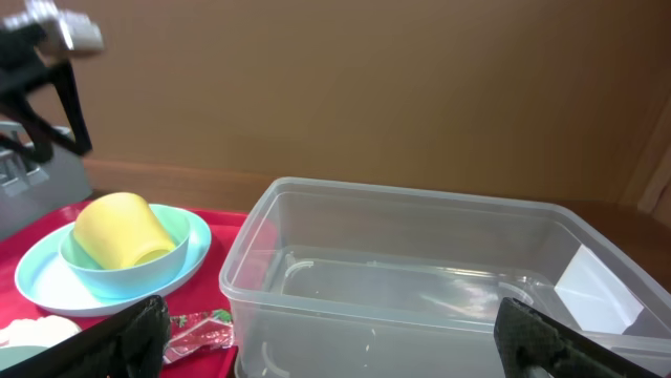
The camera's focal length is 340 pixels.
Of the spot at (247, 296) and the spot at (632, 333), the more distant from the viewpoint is the spot at (632, 333).
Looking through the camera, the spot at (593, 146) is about 57 centimeters away.
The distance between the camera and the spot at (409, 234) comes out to 38 centimeters.
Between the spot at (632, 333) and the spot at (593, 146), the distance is 42 centimeters.
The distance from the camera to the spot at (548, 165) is 59 centimeters.
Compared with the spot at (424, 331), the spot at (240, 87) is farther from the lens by 36 centimeters.
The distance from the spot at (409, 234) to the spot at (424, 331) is 17 centimeters.
